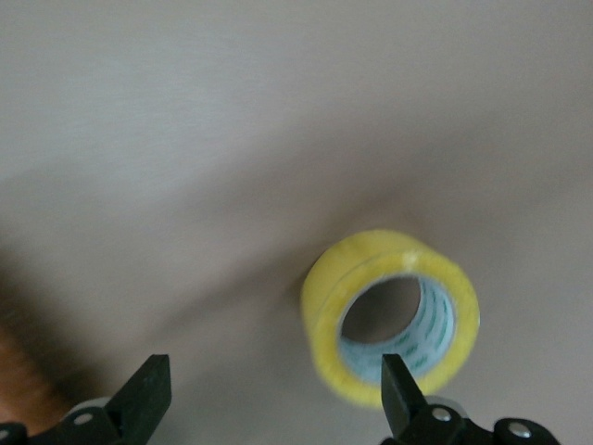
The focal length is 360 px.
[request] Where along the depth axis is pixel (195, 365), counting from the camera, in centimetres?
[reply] ~25.4 centimetres
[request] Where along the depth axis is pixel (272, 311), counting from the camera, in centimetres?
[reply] ~25.5 centimetres
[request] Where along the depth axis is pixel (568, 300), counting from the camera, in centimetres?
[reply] ~29.0 centimetres
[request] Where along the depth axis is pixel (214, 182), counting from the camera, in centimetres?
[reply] ~22.8 centimetres
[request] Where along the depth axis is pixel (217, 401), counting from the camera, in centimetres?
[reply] ~26.3 centimetres
